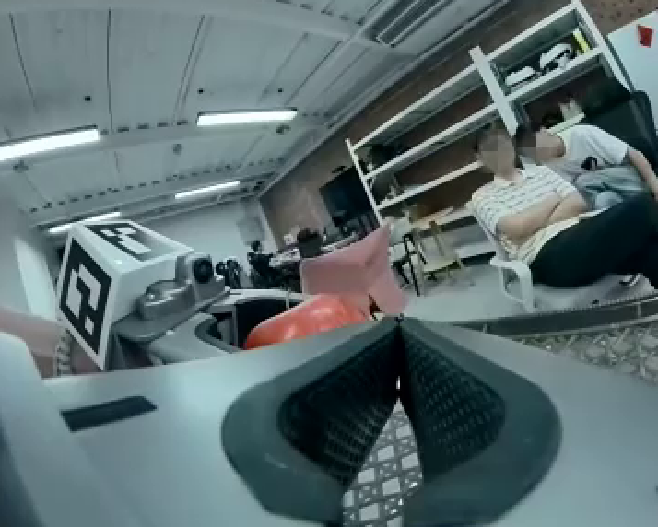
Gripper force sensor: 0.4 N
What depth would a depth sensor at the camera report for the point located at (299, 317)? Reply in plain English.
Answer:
The camera is 0.17 meters from the point located at (299, 317).
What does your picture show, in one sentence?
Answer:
It shows a gripper's dark fingers in the foreground of an indoor workspace, with two people sitting by white shelves on the right.
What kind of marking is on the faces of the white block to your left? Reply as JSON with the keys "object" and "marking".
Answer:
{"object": "white block", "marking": "black square fiducial-style markers"}
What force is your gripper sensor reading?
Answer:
0.4 N
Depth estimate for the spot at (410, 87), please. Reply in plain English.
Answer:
Depth: 2.92 meters.
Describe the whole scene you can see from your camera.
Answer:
The view is tilted and looks past a gripper with two dark, textured fingers into a large room with long ceiling lights. Two people are seated on the right near tall white shelving, one of them with folded arms. A pink object and a shiny red-orange object are beyond the gripper, and a white block with black square markers is on the left.
